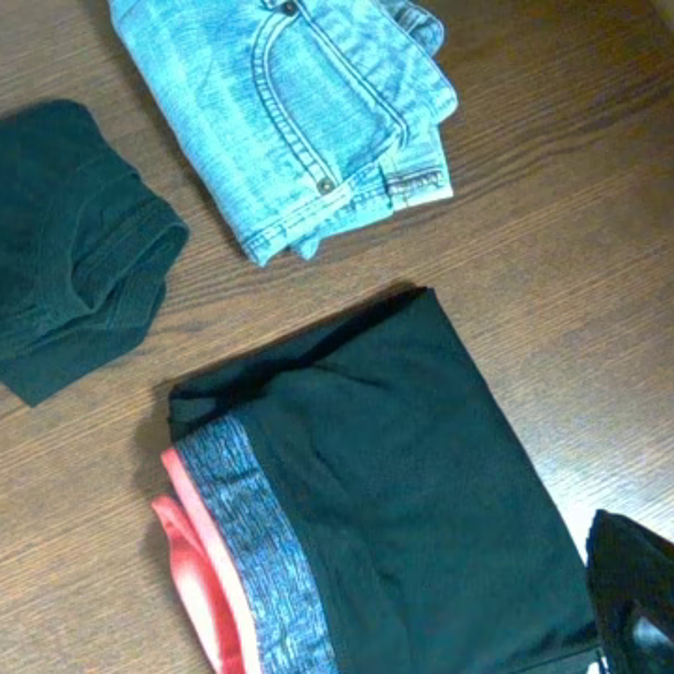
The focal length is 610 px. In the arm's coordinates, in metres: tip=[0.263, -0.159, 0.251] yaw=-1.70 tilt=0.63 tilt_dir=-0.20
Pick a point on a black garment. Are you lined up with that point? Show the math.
Black garment: pixel (392, 457)
Spot straight below the gripper: (229, 487)
Offset right in the image ≈ 0.091 m
Offset up in the image ≈ 0.016 m
Image right, in the arm's axes = (cos(yaw), sin(yaw)) = (cos(-1.70), sin(-1.70)) = (-0.129, -0.992)
Image up, in the arm's axes = (-sin(yaw), cos(yaw)) = (0.992, -0.129)
Move = offset right × image right + offset up × image up = 0.091 × (-0.129, -0.992) + 0.016 × (0.992, -0.129) = (0.004, -0.092) m
Target = tip + move = (0.263, -0.159) + (0.004, -0.092) = (0.267, -0.251) m
Length of the move = √(0.004² + (-0.092)²) = 0.092 m
Lined up (within 0.02 m)? 0.092 ≥ 0.02, so no
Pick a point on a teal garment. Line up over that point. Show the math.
Teal garment: pixel (21, 236)
Spot straight below the gripper: (229, 487)
Offset right in the image ≈ -0.117 m
Offset up in the image ≈ 0.134 m
Image right, in the arm's axes = (cos(yaw), sin(yaw)) = (cos(-1.70), sin(-1.70)) = (-0.129, -0.992)
Image up, in the arm's axes = (-sin(yaw), cos(yaw)) = (0.992, -0.129)
Move = offset right × image right + offset up × image up = -0.117 × (-0.129, -0.992) + 0.134 × (0.992, -0.129) = (0.148, 0.099) m
Target = tip + move = (0.263, -0.159) + (0.148, 0.099) = (0.411, -0.060) m
Length of the move = √(0.148² + 0.099²) = 0.178 m
Lined up already (within 0.02 m)? 0.178 ≥ 0.02, so no
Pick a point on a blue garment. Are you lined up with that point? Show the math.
Blue garment: pixel (304, 92)
Spot straight below the gripper: (229, 487)
Offset right in the image ≈ 0.040 m
Offset up in the image ≈ 0.222 m
Image right, in the arm's axes = (cos(yaw), sin(yaw)) = (cos(-1.70), sin(-1.70)) = (-0.129, -0.992)
Image up, in the arm's axes = (-sin(yaw), cos(yaw)) = (0.992, -0.129)
Move = offset right × image right + offset up × image up = 0.040 × (-0.129, -0.992) + 0.222 × (0.992, -0.129) = (0.215, -0.068) m
Target = tip + move = (0.263, -0.159) + (0.215, -0.068) = (0.478, -0.227) m
Length of the move = √(0.215² + (-0.068)²) = 0.225 m
Lined up (within 0.02 m)? 0.225 ≥ 0.02, so no
